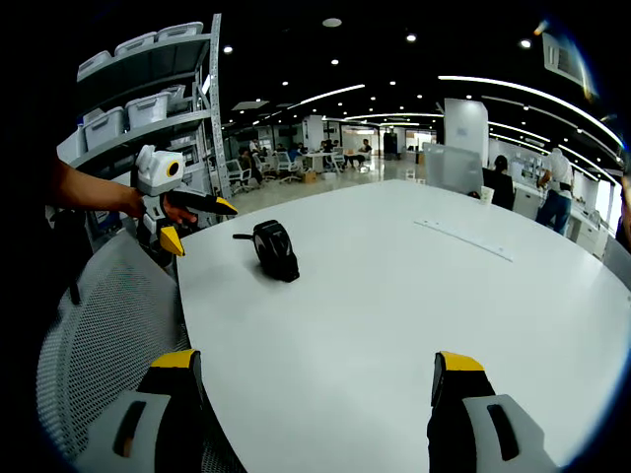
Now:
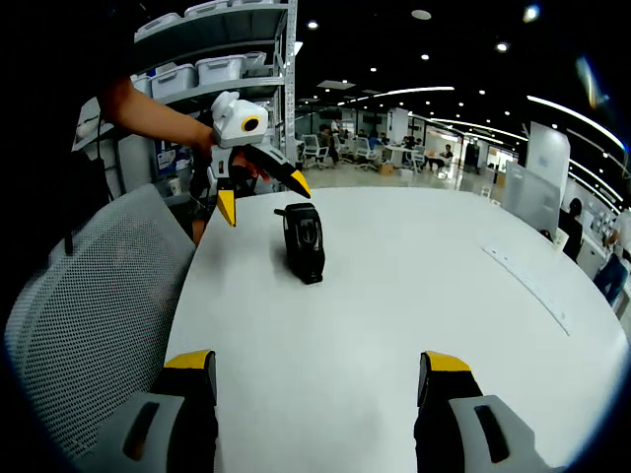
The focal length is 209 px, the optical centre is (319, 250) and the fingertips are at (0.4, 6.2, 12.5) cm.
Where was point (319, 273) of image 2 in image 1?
[296, 271]
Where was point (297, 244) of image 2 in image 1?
[274, 253]
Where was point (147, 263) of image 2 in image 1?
[145, 301]
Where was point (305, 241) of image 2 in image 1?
[280, 250]
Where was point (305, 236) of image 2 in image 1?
[279, 245]
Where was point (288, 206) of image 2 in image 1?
[256, 226]
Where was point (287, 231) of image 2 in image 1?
[261, 245]
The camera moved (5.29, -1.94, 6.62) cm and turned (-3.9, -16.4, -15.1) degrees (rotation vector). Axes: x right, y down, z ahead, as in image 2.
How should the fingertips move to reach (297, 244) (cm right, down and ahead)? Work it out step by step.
Same point in image 1: (274, 253)
Lens distortion: small
Without the rotation = (274, 253) rotated by (3.9, 16.4, 15.1) degrees = (336, 235)
Disparity in x = 336 - 297 = 39 px
Pixels from centre = 336 - 319 = 17 px
Depth = (focal length * move right - pixels from centre * move ahead) / disparity = (209 * 5.29 - 17 * 6.62) / 39 = (1105.61 - 112.54) / 39 = 993.07 / 39 = 25.5 cm
Right of the camera = (x - centre x) * depth / focal length = (297 - 319) * 25.5 / 209 = -2.7 cm
Down from the camera = (y - centre y) * depth / focal length = (244 - 250) * 25.5 / 209 = -0.7 cm
Offset = (right, down, depth) - fingertips = (-2.7, -0.7, 25.5) - (0.4, 6.2, 12.5) = (-3.1, -6.9, 13.0) cm
Would closing now pinch that exact spot? no
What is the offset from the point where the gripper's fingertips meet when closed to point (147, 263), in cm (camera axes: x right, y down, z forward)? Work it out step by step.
Same point in image 1: (145, 301)
Lens distortion: large, but it has little effect on this depth
Without the rotation = (145, 301) rotated by (3.9, 16.4, 15.1) degrees = (225, 247)
Disparity in x = 225 - 147 = 78 px
Pixels from centre = 225 - 319 = -94 px
Depth = (focal length * move right - pixels from centre * move ahead) / disparity = (209 * 5.29 - (-94) * 6.62) / 78 = (1105.61 - (-622.28)) / 78 = 1727.89 / 78 = 22.2 cm
Right of the camera: about -24.3 cm
Down from the camera: about 1.9 cm
Offset = (right, down, depth) - fingertips = (-24.3, 1.9, 22.2) - (0.4, 6.2, 12.5) = (-24.7, -4.3, 9.7) cm
Would closing now pinch that exact spot? no
